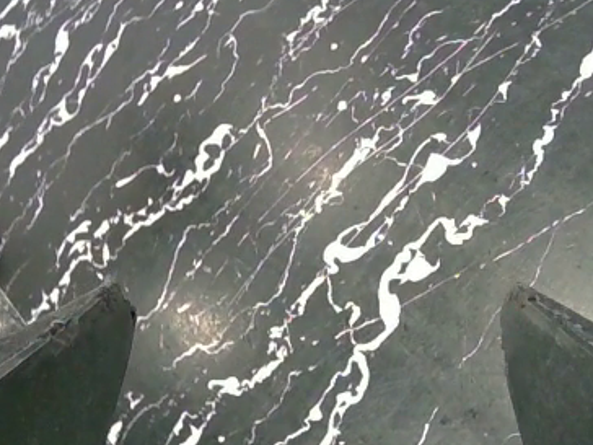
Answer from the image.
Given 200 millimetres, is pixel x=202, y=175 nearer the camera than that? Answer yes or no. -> no
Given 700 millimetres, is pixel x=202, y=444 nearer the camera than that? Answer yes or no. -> yes
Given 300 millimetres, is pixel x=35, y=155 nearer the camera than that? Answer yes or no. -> no
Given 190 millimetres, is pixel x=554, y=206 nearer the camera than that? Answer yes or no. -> no
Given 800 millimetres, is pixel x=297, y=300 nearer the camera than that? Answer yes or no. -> yes
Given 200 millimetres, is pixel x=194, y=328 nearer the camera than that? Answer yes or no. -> no
